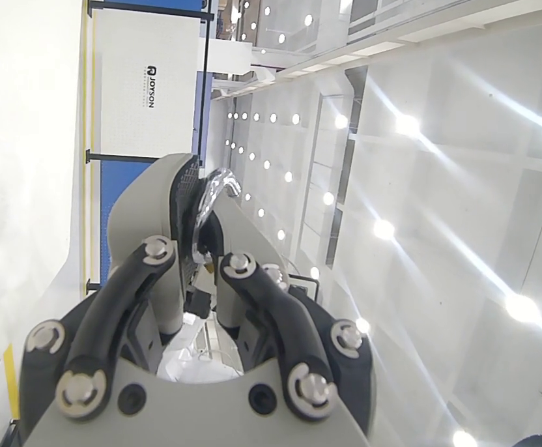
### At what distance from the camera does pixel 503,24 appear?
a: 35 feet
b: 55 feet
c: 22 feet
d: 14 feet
c

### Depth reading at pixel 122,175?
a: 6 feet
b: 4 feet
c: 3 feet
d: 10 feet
d

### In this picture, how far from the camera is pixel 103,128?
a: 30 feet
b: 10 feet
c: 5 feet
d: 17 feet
b

